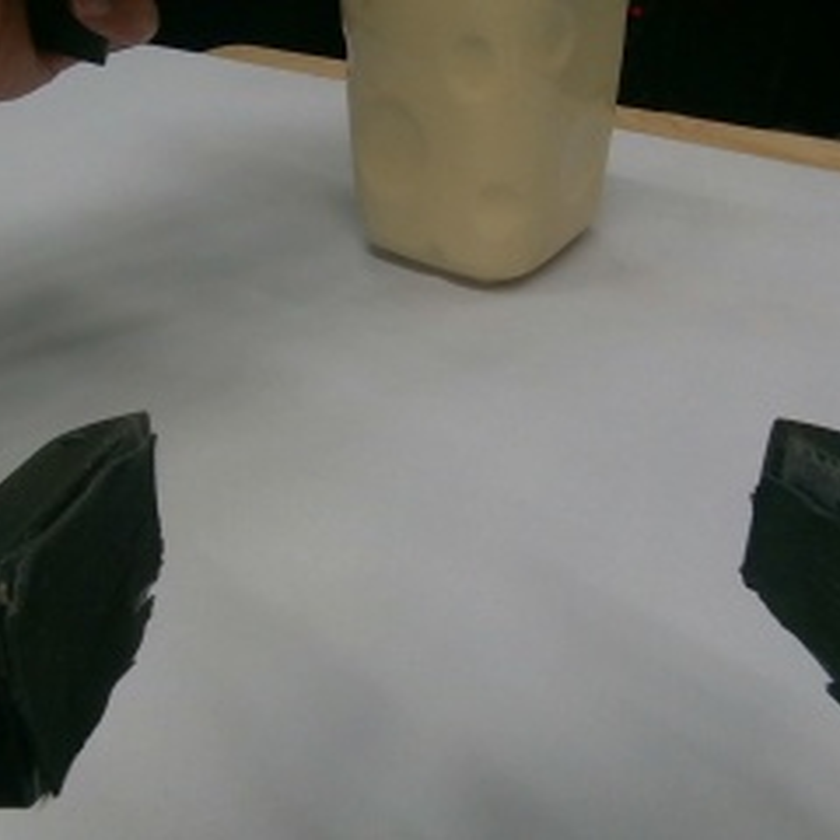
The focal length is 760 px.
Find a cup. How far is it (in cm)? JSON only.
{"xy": [484, 78], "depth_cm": 24.2}
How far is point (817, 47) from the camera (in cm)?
141.8
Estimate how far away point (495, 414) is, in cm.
23.8
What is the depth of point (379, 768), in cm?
15.4
